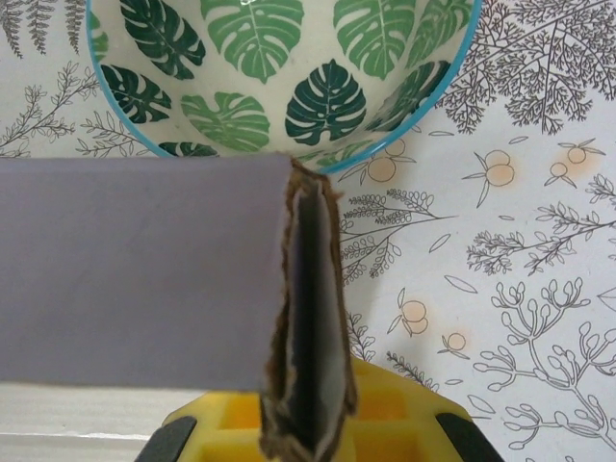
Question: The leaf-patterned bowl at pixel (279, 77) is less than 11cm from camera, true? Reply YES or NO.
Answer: NO

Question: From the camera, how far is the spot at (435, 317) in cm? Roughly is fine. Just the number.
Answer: 15

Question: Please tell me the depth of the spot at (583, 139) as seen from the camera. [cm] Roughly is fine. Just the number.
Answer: 15

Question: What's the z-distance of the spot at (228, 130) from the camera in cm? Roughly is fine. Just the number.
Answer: 15

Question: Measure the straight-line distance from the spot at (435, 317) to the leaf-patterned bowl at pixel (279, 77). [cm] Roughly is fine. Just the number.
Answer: 12

